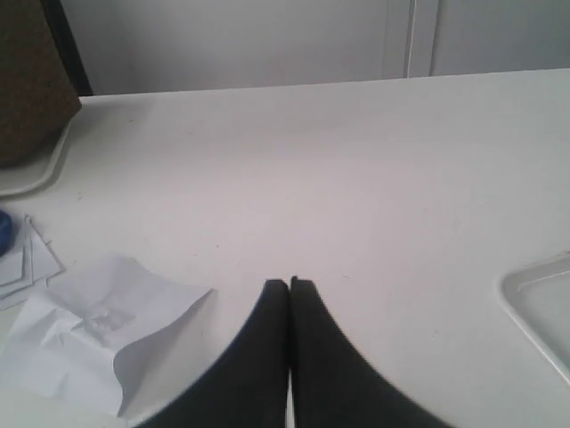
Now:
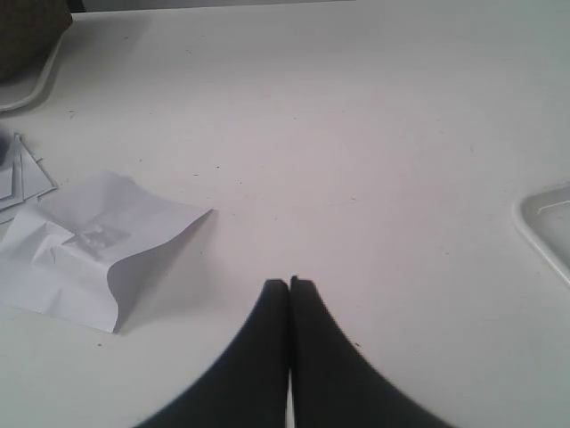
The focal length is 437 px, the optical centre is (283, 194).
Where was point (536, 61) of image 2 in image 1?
[509, 140]
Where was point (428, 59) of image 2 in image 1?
[410, 139]
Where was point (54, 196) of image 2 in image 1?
[62, 279]
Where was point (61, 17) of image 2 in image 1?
[71, 104]
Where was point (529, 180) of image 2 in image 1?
[508, 256]
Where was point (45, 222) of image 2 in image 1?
[55, 308]
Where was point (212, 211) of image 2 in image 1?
[212, 291]
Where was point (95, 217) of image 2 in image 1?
[101, 300]
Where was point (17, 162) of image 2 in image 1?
[27, 245]
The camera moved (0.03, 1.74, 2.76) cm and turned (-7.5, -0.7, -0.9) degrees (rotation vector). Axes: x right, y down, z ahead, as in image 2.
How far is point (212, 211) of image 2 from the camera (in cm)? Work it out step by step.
Same point in image 1: (212, 291)
Lens distortion: small
Without the rotation = (212, 291) rotated by (7.5, 0.7, 0.9) degrees = (218, 231)
Parallax in y = 231 - 211 = 20 px
Pixels from centre = 231 - 194 = 37 px
Depth = (focal length · move down - pixels from centre · move ahead) / parallax = (437 · 1.74 - 37 · 2.76) / 20 = (760.38 - 102.12) / 20 = 658.26 / 20 = 32.9 cm
